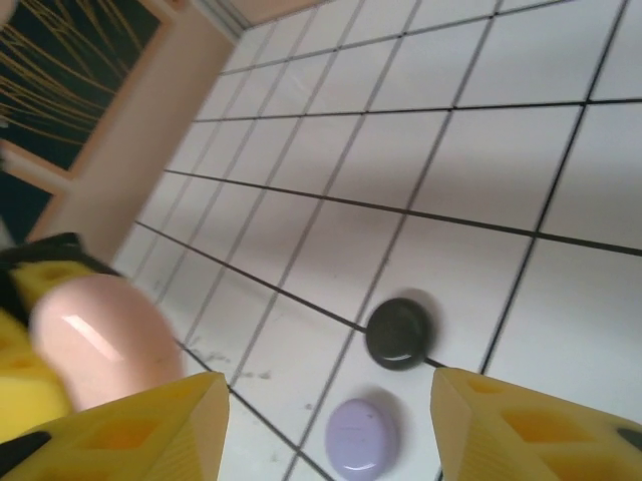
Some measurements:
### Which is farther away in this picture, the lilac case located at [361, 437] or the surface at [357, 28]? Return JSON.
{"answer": "surface at [357, 28]"}

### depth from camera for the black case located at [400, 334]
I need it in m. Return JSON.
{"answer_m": 0.258}

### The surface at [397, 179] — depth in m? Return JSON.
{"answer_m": 0.341}

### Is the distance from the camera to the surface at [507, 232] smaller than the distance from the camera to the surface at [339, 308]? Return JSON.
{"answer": true}

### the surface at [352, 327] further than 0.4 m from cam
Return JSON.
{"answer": false}

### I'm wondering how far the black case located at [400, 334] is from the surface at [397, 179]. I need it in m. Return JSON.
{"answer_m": 0.142}

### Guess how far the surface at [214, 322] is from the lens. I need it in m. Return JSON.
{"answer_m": 0.417}

